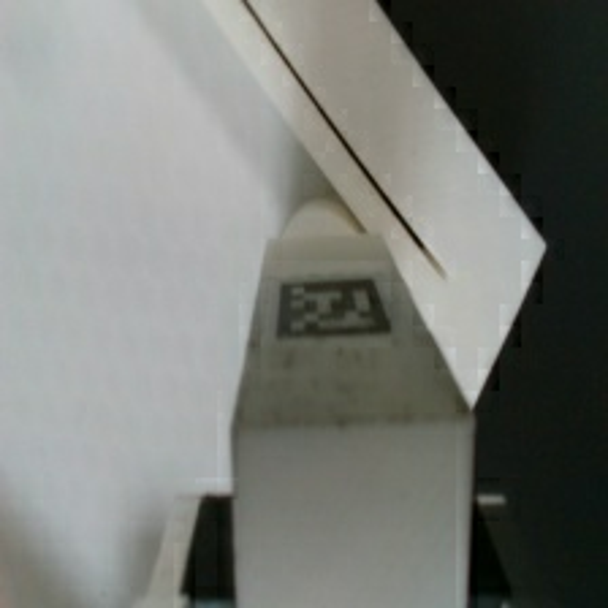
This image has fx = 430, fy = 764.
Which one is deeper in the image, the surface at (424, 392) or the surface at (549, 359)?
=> The surface at (549, 359) is the more distant one.
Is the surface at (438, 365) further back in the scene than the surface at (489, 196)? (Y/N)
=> N.
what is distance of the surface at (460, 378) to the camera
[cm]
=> It's roughly 12.5 cm from the lens.
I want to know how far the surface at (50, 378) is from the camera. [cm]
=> About 15.4 cm from the camera.
